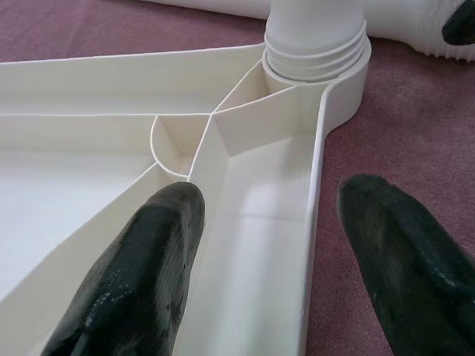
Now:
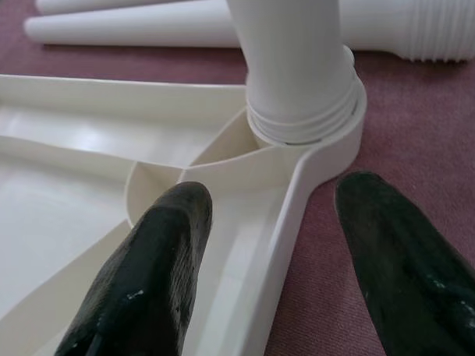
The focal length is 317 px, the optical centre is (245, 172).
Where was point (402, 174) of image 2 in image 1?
hidden
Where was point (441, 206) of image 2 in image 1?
hidden
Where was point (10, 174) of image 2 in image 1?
[17, 110]
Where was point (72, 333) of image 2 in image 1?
on the gripper
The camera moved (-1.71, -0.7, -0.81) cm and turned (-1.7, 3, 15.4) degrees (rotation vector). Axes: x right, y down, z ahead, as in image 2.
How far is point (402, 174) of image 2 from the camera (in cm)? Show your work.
Match in image 1: hidden, so can't triangulate
Estimated depth ≈ 14.1 cm
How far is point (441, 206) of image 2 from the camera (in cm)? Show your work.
Match in image 1: hidden, so can't triangulate
Estimated depth ≈ 13.0 cm
